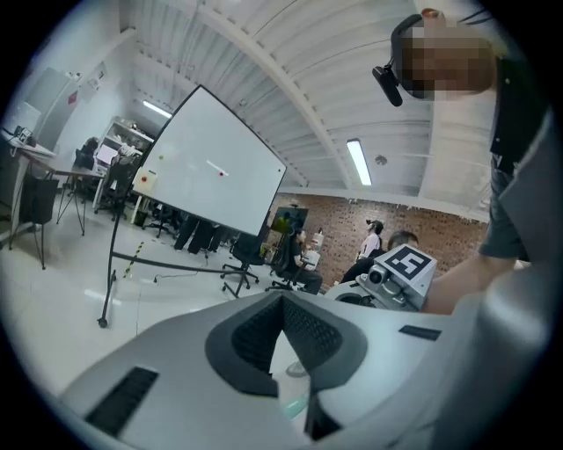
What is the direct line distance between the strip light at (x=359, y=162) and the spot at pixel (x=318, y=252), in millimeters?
Around 2398 mm.
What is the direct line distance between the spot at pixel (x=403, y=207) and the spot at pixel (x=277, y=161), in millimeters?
Around 3060 mm.
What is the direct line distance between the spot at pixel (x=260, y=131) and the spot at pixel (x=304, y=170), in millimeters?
Around 1726 mm.
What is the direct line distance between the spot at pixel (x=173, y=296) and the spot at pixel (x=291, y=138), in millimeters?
Around 3441 mm.
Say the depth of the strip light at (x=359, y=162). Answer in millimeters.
Around 2018 mm.
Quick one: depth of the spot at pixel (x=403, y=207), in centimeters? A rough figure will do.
Around 246 cm.
